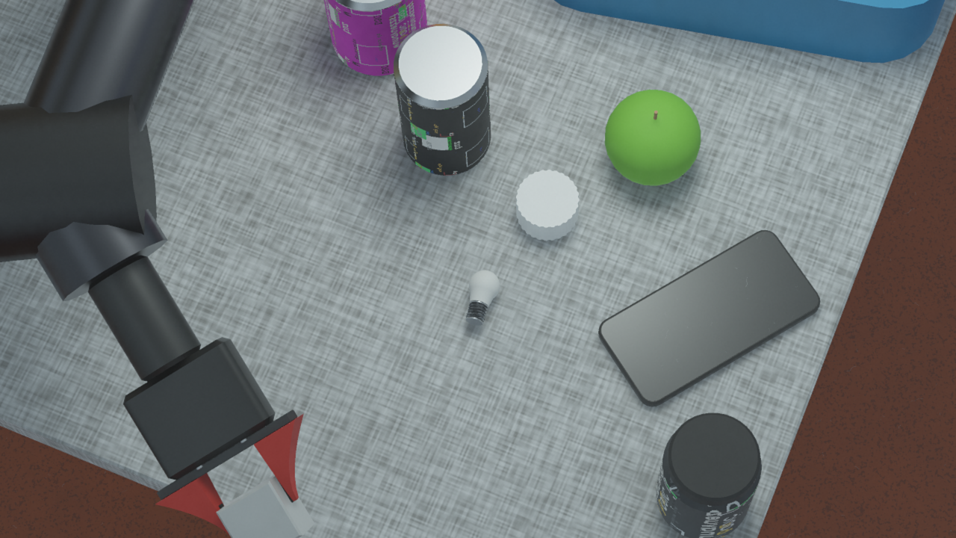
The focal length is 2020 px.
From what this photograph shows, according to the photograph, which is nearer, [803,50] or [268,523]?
[268,523]

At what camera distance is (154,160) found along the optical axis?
1517 millimetres

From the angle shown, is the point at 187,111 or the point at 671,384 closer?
the point at 671,384

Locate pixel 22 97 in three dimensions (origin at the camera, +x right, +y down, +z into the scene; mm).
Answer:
(-347, -131, 1539)

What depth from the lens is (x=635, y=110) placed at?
145.3 centimetres

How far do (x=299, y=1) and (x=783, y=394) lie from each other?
479 mm

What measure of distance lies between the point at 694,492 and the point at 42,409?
47.4cm

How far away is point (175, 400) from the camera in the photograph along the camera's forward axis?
4.235ft

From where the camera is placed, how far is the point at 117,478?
239.0 cm

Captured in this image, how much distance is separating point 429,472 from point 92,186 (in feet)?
1.077

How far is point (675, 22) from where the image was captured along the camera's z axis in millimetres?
1537

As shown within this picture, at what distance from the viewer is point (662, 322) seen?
1451mm

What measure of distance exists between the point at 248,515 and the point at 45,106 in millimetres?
289

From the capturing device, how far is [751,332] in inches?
56.93

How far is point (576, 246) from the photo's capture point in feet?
4.864

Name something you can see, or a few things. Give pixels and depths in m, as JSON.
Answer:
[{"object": "cap", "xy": [547, 205], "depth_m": 1.468}, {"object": "phone", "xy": [708, 317], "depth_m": 1.451}]

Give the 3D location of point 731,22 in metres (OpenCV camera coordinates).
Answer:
(0.191, -0.185, 1.520)

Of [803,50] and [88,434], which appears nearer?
[88,434]
